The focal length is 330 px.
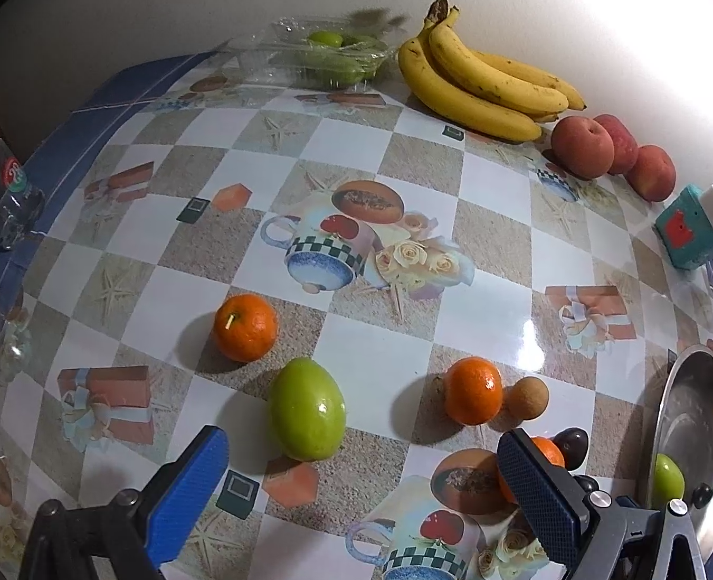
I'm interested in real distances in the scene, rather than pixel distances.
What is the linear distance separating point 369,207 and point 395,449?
0.17m

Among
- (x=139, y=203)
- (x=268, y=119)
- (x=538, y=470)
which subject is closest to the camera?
(x=538, y=470)

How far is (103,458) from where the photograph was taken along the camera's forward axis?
0.14m

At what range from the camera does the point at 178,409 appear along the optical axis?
163 millimetres

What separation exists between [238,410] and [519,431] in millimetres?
145

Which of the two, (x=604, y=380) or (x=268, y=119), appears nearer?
(x=604, y=380)

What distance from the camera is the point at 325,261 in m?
0.21

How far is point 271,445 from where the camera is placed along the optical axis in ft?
0.52

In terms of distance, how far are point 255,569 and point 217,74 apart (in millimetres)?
518

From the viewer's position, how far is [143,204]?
23.1cm

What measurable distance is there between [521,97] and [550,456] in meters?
0.31

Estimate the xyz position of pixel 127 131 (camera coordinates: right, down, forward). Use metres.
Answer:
(-0.263, -0.196, 0.277)

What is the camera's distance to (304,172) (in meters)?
0.25

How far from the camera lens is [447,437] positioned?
0.544ft

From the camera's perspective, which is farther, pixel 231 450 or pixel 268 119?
pixel 268 119

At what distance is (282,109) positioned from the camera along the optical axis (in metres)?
0.29

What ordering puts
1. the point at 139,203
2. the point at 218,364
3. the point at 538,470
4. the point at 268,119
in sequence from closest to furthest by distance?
the point at 538,470 → the point at 218,364 → the point at 139,203 → the point at 268,119

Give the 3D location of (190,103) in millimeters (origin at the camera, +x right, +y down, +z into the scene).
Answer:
(-192, -227, 300)

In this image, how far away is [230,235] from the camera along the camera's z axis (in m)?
0.22

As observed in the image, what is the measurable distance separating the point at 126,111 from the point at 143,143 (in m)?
0.14

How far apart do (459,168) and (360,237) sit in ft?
0.39

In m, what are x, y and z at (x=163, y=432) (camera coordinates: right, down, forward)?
(-0.116, 0.081, 0.155)

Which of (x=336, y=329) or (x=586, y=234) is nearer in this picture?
(x=336, y=329)
